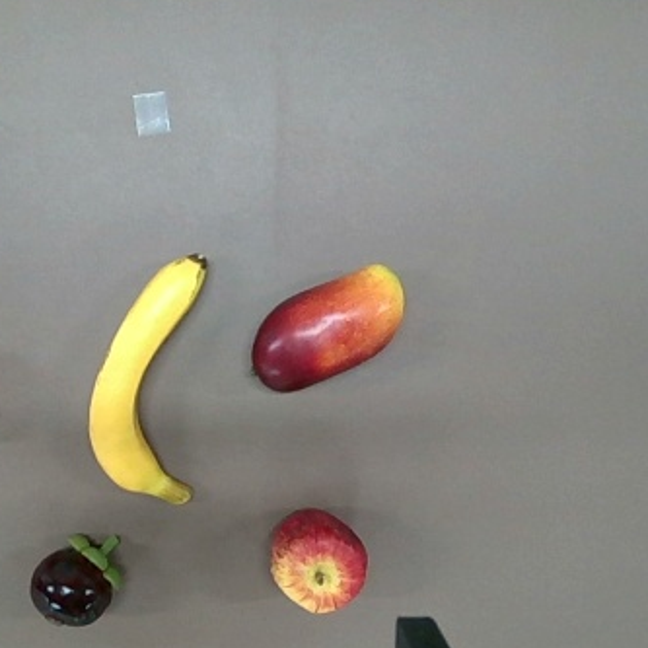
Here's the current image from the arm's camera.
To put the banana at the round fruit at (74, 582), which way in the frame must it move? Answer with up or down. down
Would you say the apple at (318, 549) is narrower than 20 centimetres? yes
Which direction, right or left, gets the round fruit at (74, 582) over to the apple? right
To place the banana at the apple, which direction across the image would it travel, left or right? right
